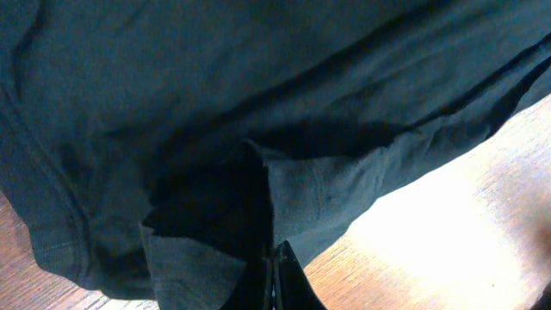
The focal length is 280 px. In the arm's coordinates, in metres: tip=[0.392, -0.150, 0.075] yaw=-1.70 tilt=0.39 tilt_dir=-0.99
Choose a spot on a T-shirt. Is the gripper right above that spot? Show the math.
T-shirt: at (257, 86)
Where the gripper would land: (233, 182)
Gap right in the image ≈ 0.016 m
Gap up in the image ≈ 0.058 m
Image right, in the arm's axes = (cos(yaw), sin(yaw)) = (cos(-1.70), sin(-1.70)) = (-0.129, -0.992)
Image up, in the arm's axes = (-sin(yaw), cos(yaw)) = (0.992, -0.129)
Move = gap right · image right + gap up · image up = 0.016 · (-0.129, -0.992) + 0.058 · (0.992, -0.129) = (0.055, -0.023) m
New position = tip + move = (0.392, -0.150) + (0.055, -0.023) = (0.447, -0.173) m
Distance to move = √(0.055² + (-0.023)²) = 0.060 m
Lined up (within 0.02 m)? 0.060 ≥ 0.02, so no
